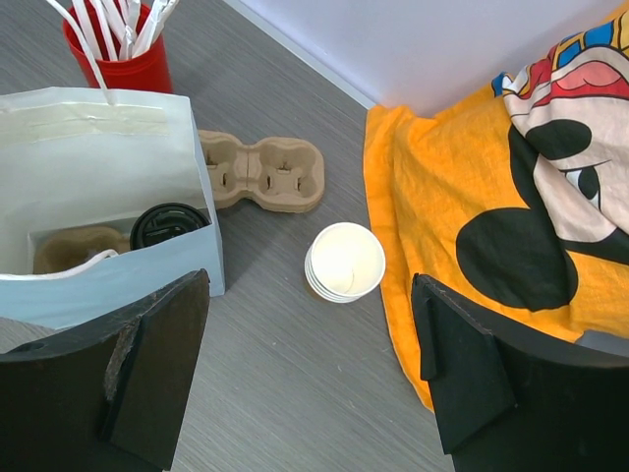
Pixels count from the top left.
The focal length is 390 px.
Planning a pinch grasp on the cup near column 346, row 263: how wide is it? 9.4 centimeters
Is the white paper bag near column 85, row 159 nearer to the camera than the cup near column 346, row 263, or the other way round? The white paper bag
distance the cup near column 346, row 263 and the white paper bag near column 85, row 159 28.6 centimeters
